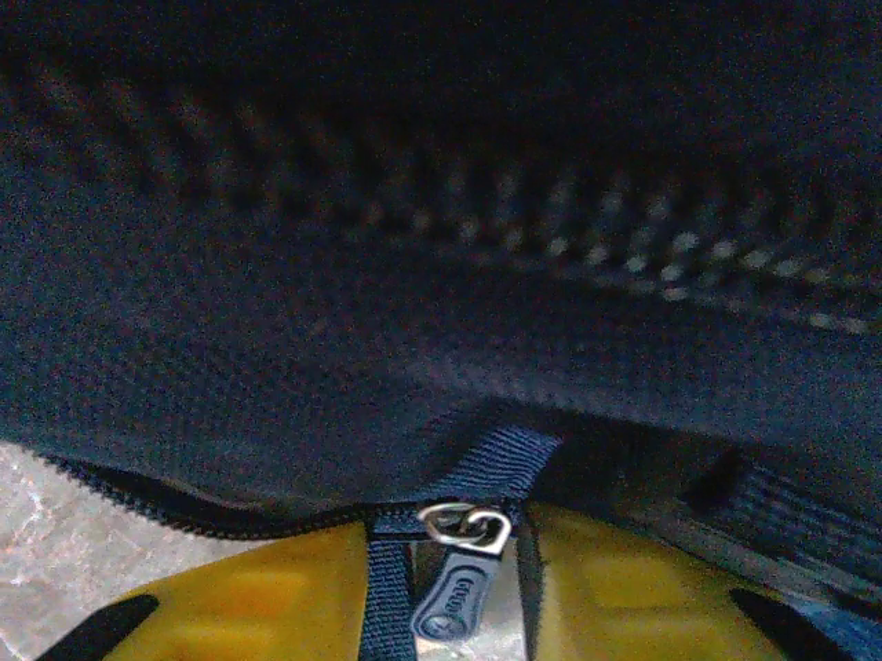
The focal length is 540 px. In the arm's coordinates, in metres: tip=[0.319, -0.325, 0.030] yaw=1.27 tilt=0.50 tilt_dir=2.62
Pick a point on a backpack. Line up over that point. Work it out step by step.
Backpack: at (412, 276)
Going straight down, the gripper lands at: (441, 532)
Gap right in the picture ≈ -0.006 m
Gap up in the picture ≈ 0.038 m
Picture right, in the arm's axes = (cos(yaw), sin(yaw)) = (cos(1.27), sin(1.27)) = (0.296, 0.955)
Picture up, in the arm's axes = (-sin(yaw), cos(yaw)) = (-0.955, 0.296)
Move = gap right × picture right + gap up × picture up = -0.006 × (0.296, 0.955) + 0.038 × (-0.955, 0.296) = (-0.038, 0.006) m
Target = tip + move = (0.319, -0.325) + (-0.038, 0.006) = (0.281, -0.319) m
Length of the move = √((-0.038)² + 0.006²) = 0.038 m
Lined up before moving (within 0.02 m)? 0.038 ≥ 0.02, so no
